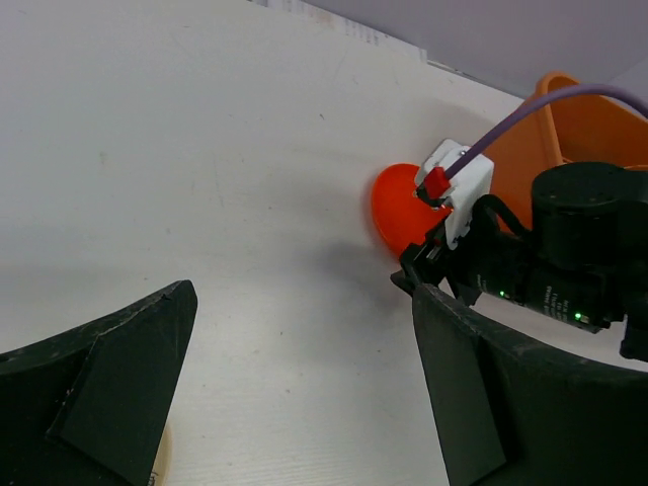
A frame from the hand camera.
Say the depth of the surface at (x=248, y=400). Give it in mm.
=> 362 mm
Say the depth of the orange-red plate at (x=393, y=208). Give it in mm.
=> 515 mm
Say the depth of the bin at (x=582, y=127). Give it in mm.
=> 582 mm
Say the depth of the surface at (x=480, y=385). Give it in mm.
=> 87 mm
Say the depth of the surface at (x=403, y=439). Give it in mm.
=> 415 mm
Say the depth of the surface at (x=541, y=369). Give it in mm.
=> 68 mm
